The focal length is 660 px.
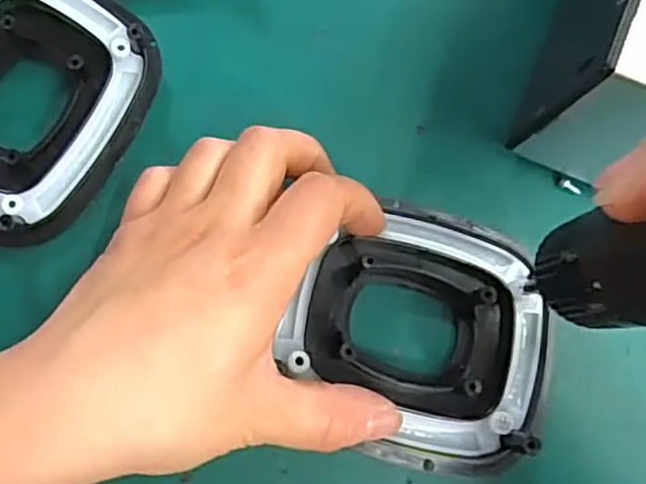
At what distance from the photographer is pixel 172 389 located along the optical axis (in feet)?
0.630

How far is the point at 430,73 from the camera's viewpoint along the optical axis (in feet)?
0.943

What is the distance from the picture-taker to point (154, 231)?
22.3cm

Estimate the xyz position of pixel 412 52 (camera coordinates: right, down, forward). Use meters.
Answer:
(0.038, -0.082, 0.289)

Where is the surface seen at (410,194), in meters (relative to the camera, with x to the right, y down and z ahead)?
(0.034, -0.020, 0.277)

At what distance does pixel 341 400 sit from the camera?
0.228 m

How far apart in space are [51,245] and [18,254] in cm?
1.4

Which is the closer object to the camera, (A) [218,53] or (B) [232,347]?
(B) [232,347]

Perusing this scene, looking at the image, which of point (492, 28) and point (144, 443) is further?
point (492, 28)

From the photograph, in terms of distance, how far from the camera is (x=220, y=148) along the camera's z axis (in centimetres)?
23.2

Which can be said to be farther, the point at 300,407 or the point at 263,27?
the point at 263,27

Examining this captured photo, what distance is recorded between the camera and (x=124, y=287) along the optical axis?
0.679ft

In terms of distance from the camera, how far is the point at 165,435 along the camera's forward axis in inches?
7.70

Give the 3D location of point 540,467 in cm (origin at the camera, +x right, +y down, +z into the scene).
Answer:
(7.7, 8.1, 26.2)

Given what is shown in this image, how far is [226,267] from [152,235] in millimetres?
34

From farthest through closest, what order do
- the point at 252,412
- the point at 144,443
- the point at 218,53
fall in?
1. the point at 218,53
2. the point at 252,412
3. the point at 144,443

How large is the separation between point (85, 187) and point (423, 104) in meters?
0.145

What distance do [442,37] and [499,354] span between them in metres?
0.135

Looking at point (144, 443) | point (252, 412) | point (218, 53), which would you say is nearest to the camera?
point (144, 443)

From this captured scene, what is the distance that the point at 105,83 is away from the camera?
257 mm

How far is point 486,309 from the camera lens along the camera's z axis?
0.264 meters

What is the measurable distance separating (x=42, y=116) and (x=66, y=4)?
0.048 m

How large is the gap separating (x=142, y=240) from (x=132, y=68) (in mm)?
80
